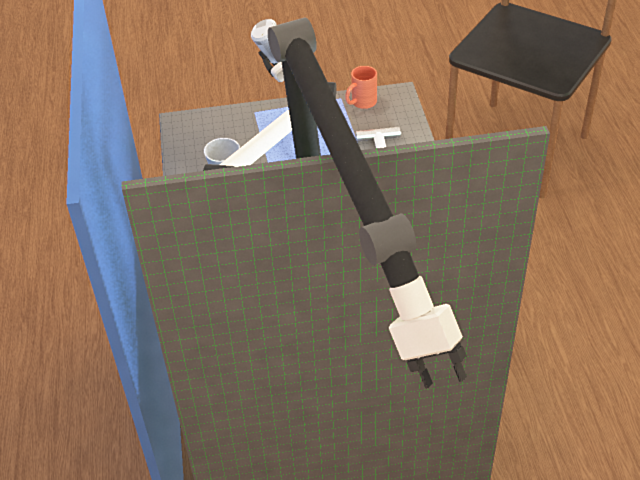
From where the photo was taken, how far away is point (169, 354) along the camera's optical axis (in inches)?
73.42

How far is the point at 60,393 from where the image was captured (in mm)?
2947

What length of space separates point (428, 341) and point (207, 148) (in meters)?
1.059

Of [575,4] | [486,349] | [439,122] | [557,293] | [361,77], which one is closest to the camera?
[486,349]

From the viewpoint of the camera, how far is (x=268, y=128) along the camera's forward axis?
206.5 cm

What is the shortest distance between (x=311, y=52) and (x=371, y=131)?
0.834 meters

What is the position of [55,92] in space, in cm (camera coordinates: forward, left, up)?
(400.1, 108.9, 60.7)

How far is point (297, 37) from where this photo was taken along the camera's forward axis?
64.43 inches

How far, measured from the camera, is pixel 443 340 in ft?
4.735

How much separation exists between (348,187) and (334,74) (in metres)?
2.585

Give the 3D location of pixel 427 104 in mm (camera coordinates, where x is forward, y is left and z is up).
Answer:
(3858, -427, 538)

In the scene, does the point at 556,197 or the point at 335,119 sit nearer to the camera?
the point at 335,119

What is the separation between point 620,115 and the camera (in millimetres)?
3767

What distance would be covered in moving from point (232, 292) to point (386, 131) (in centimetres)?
84.2

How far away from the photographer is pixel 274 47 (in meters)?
1.658

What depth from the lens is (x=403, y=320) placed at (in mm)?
1478

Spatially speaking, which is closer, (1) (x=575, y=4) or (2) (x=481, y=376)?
(2) (x=481, y=376)
